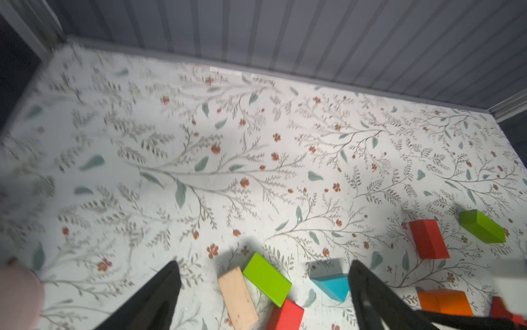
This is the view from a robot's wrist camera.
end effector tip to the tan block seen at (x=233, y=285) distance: 6 in
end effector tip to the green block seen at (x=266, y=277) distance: 6 in
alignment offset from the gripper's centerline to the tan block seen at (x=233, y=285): left by 1 in; down by 5 in
